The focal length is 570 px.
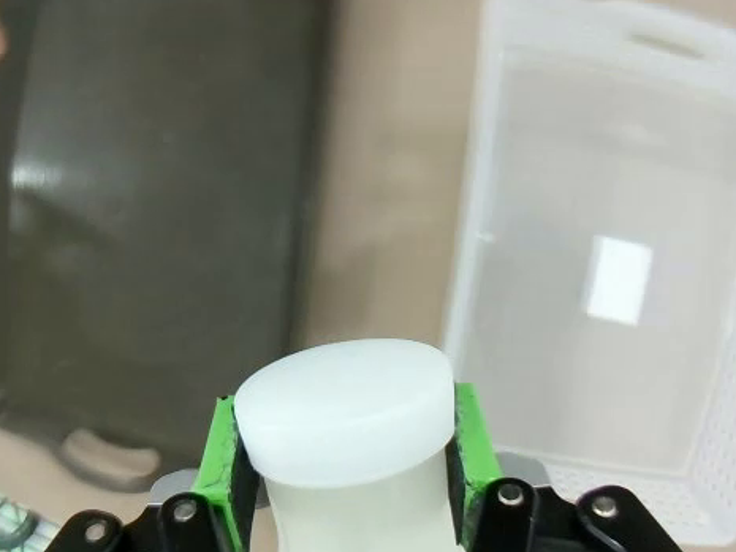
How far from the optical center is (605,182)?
34.3cm

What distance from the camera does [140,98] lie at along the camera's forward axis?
370mm

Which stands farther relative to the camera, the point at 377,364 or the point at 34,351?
the point at 34,351

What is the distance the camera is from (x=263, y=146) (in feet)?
1.195

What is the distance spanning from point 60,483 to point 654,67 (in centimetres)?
55.6

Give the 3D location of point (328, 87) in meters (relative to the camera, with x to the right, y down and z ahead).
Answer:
(-0.025, -0.122, 0.358)

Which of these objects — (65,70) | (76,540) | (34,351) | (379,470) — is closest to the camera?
(76,540)

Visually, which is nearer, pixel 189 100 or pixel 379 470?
pixel 379 470

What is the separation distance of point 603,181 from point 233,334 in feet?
0.873

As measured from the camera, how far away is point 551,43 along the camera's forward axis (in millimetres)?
321

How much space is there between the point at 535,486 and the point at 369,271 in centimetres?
26.3

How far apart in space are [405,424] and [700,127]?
32.9 centimetres

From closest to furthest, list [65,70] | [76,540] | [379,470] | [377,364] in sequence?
[76,540] → [379,470] → [377,364] → [65,70]

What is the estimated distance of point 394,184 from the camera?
0.361 m

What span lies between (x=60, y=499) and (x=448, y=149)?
1.411 feet

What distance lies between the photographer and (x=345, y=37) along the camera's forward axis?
35.3cm

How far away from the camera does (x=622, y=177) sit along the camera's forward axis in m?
0.341

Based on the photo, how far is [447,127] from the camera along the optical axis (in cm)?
35.2

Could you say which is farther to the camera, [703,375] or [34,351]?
[34,351]

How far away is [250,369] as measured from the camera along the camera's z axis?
1.263ft

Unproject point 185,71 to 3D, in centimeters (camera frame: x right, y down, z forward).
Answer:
(-12.3, -14.1, 36.4)

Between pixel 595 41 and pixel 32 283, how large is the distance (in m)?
0.436

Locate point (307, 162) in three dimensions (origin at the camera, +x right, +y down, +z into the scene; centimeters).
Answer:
(-3.8, -7.3, 36.3)
